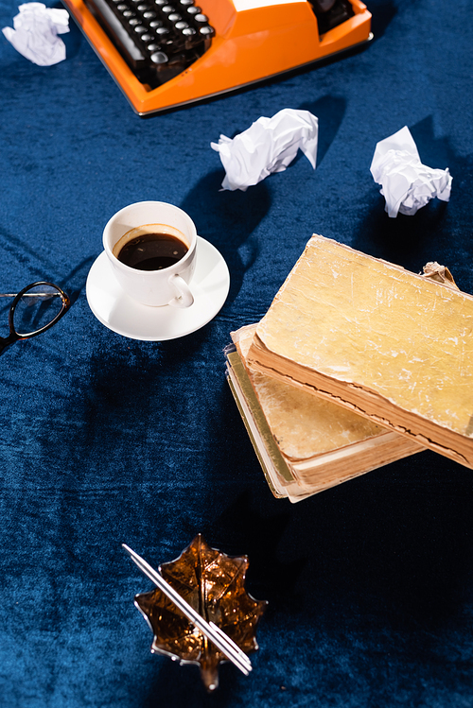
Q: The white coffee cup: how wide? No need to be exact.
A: 3 inches
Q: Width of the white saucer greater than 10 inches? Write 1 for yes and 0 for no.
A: 0
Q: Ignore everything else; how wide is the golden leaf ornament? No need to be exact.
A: 4 inches
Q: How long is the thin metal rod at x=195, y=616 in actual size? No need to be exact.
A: 5 inches
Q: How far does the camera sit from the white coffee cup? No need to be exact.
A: 23 inches
